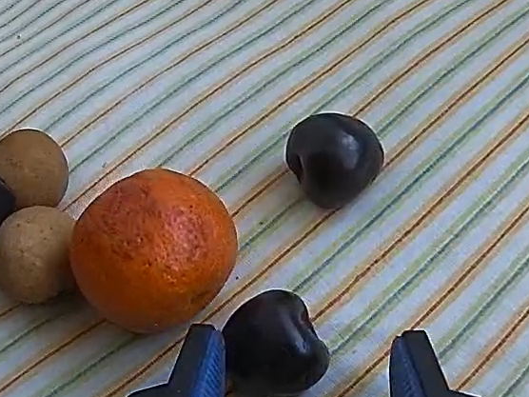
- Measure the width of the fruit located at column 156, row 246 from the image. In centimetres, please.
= 3.7
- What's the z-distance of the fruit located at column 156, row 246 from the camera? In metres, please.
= 0.120
